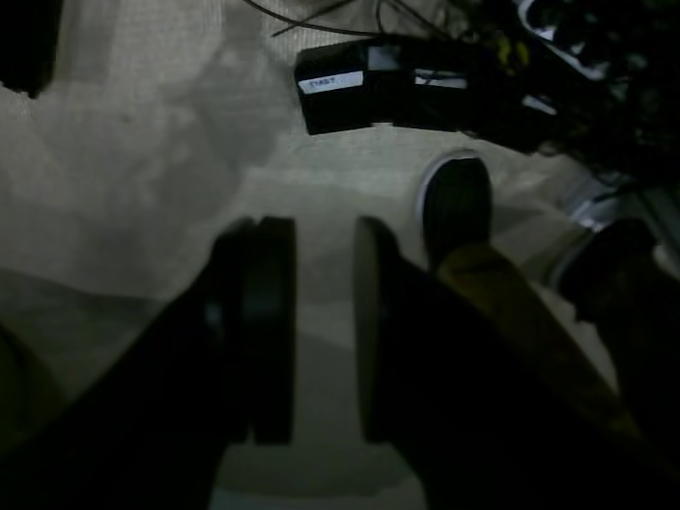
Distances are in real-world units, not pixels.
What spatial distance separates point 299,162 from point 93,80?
106 millimetres

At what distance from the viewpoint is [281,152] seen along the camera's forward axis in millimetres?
283

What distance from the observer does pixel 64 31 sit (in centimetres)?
24.7

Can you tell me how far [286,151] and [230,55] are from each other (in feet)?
0.175

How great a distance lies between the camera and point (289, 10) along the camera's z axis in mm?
242

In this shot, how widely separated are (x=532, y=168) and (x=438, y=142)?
2.11 inches

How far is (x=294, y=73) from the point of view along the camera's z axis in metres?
0.258

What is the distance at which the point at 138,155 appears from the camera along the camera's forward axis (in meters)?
0.284

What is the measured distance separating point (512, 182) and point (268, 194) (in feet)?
0.439

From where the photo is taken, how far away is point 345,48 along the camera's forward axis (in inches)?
9.84

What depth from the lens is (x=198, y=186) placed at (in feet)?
0.967

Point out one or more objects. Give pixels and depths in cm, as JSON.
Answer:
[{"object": "black labelled box", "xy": [388, 83], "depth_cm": 25.8}]

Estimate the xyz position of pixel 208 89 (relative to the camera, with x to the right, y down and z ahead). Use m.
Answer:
(-0.064, -0.080, 0.263)

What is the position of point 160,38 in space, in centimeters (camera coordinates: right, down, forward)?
(-8.2, -9.8, 24.9)

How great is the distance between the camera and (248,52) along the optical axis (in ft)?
0.830
